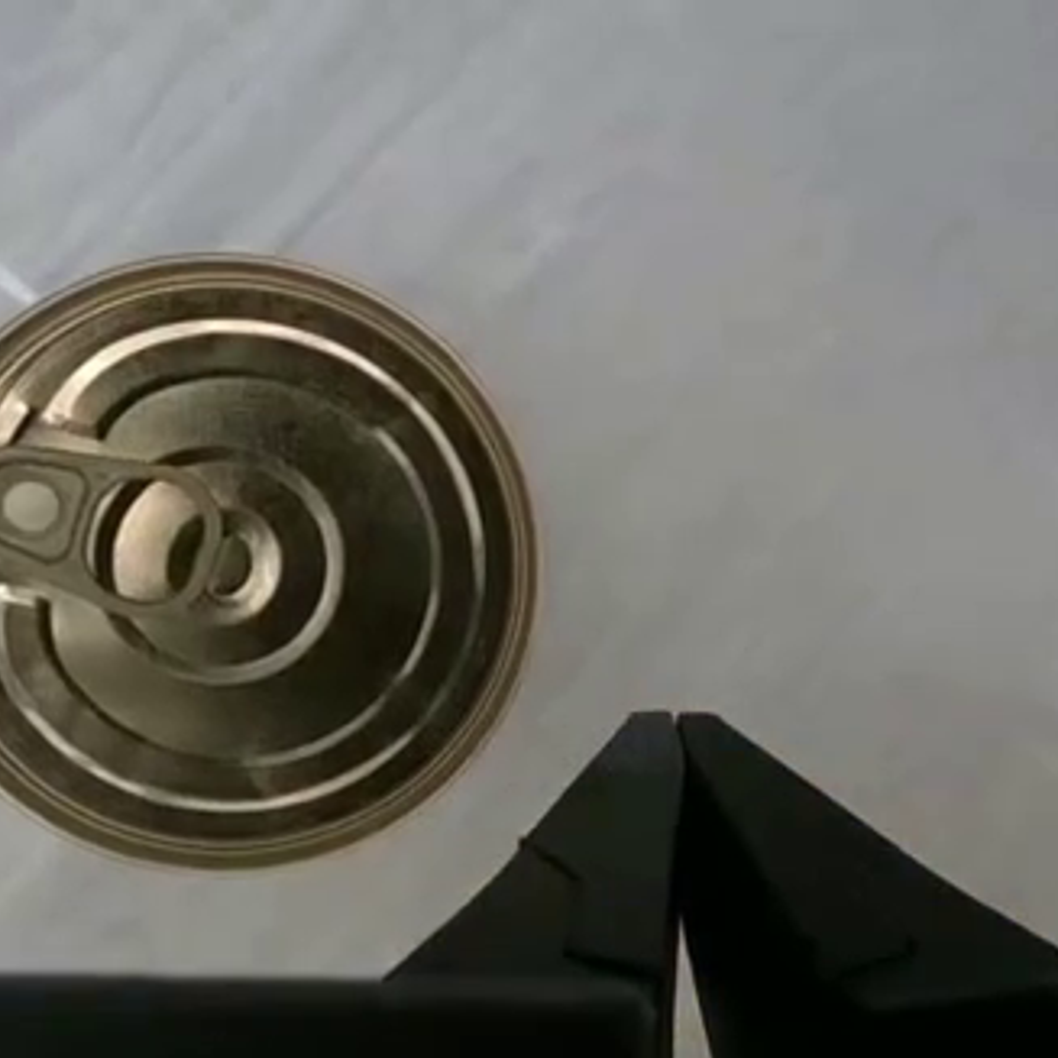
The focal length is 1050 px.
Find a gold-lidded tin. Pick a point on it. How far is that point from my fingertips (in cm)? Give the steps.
Where the fingertips would meet: pixel (669, 776), depth ≈ 11.0 cm
Gold-lidded tin: pixel (215, 529), depth ≈ 14.6 cm
Forward = object depth − fingertip depth = 14.6 − 11.0 = 3.6 cm
Right of the fingertips ≈ -6.0 cm
Down from the fingertips ≈ -2.8 cm
Straight-line distance = √(forward² + right² + down²) = √(3.6² + (-6.0)² + (-2.8)²) = 7.5 cm
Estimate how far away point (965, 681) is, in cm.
23.2
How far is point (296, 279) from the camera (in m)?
0.14
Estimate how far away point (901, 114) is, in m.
0.21
